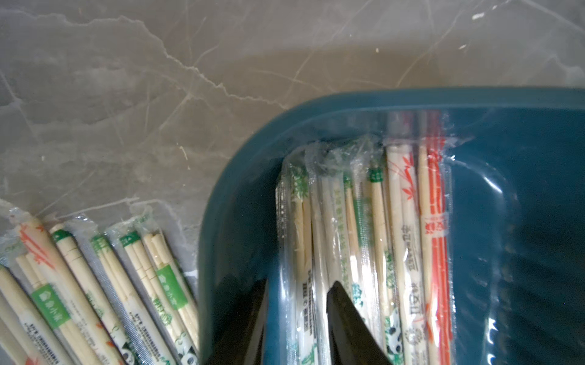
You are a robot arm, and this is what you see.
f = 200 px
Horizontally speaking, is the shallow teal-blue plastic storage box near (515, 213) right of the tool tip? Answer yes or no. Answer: Yes.
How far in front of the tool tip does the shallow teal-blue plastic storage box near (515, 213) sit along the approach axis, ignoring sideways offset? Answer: I'd say 3.3 cm.
